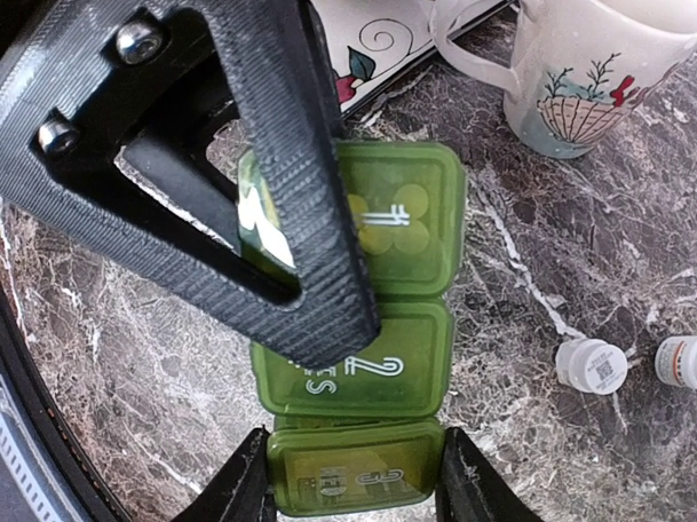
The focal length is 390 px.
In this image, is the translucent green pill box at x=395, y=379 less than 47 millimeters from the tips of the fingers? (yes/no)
yes
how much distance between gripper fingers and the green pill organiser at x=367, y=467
0.6 inches
